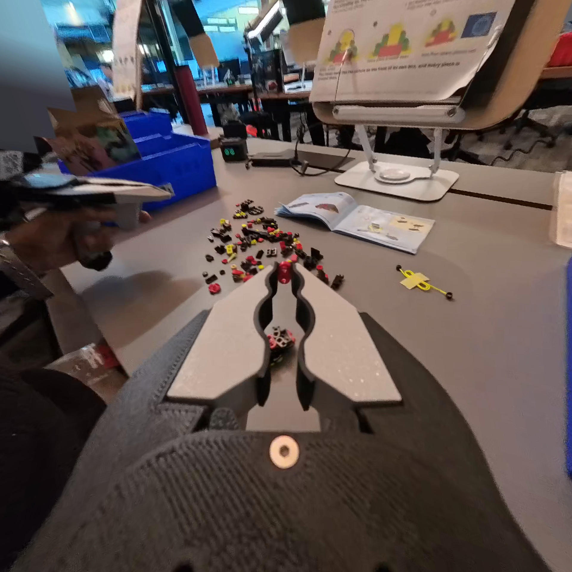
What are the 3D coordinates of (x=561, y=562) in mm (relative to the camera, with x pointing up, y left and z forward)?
(-154, -154, 134)

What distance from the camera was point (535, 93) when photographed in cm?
125.8

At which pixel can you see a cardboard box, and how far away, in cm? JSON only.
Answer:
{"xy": [93, 139], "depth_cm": 48.2}

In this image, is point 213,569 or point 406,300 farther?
point 406,300

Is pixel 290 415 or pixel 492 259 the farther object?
pixel 492 259

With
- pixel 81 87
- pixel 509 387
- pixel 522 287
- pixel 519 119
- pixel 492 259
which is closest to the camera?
pixel 509 387

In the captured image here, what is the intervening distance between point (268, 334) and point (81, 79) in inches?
229.73

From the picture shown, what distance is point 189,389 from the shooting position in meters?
0.066

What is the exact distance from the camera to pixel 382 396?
0.064m

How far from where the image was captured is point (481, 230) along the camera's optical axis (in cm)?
36.6

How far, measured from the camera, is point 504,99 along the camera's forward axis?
316 millimetres

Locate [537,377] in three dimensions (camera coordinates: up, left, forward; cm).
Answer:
(-7.8, -21.5, 20.5)

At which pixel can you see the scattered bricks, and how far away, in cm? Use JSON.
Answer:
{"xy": [259, 254], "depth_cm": 37.0}

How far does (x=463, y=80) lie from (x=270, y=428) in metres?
0.492

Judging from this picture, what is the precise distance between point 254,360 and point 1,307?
2036 mm

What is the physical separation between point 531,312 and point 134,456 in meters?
0.352

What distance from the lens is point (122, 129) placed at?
0.503 metres

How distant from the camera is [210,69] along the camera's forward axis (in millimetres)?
2335

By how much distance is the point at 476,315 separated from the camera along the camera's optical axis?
0.840 feet
